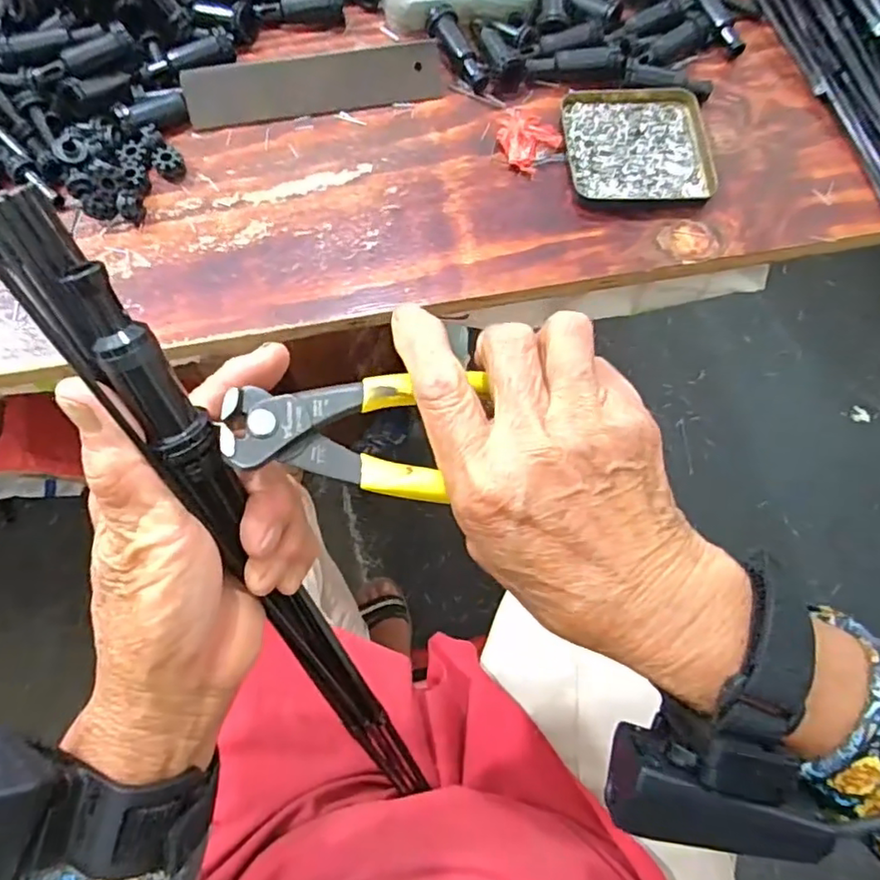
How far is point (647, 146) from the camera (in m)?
0.414
